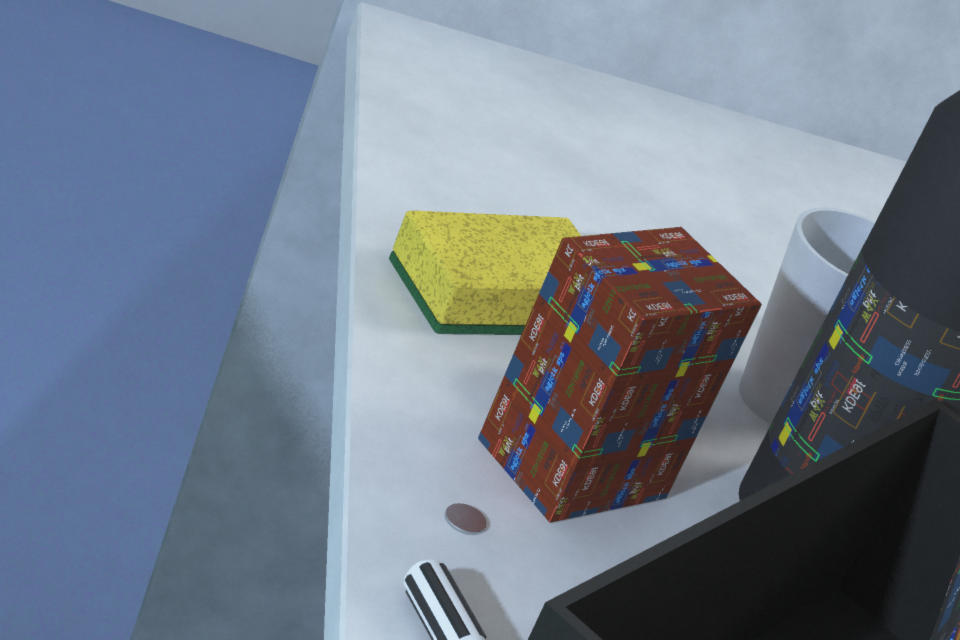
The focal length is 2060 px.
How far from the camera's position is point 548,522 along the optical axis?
39.48 inches

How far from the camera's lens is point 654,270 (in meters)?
0.977

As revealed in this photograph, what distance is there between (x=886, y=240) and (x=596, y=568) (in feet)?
0.682

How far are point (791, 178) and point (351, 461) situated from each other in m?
0.530

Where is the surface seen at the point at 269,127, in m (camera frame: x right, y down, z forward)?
(-0.324, -0.296, 3.176)

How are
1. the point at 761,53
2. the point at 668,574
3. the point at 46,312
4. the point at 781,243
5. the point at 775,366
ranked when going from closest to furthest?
the point at 668,574 → the point at 775,366 → the point at 781,243 → the point at 761,53 → the point at 46,312

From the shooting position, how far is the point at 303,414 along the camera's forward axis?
1608 millimetres

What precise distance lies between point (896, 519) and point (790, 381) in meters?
0.143

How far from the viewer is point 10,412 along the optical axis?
2.418m

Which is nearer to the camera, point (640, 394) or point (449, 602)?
point (449, 602)

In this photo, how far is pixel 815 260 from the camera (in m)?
1.087

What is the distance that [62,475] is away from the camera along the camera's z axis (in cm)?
235.8

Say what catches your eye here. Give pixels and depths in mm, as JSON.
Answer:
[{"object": "coin", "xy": [465, 519], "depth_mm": 980}, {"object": "sponge", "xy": [476, 267], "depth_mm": 1109}]

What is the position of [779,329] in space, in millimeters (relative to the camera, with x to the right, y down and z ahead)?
(162, 5, 1119)

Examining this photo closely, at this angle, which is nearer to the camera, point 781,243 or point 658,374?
point 658,374

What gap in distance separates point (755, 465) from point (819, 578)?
87mm

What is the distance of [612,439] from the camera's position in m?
0.986

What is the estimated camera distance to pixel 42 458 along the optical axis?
2.370 meters
